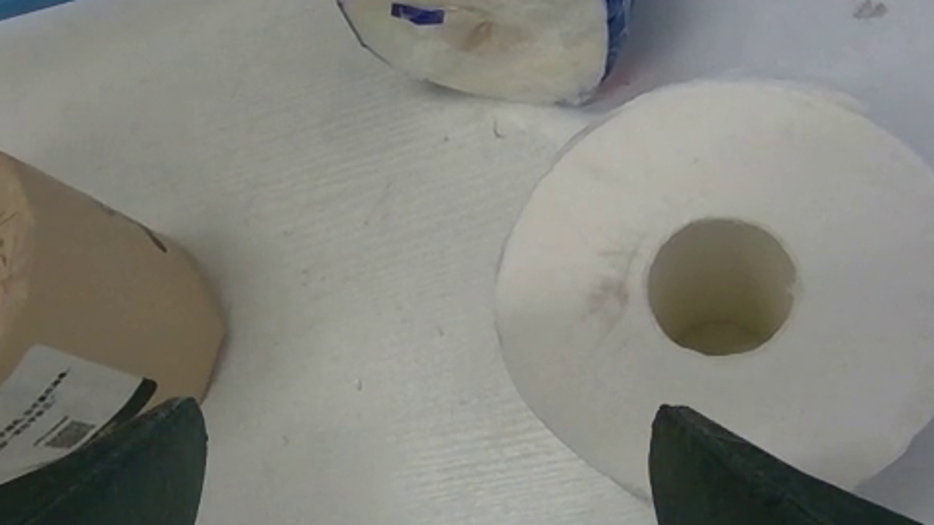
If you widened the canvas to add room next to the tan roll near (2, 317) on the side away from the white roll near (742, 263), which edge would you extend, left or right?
left
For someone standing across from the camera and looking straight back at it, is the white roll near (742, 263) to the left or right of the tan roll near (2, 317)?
left
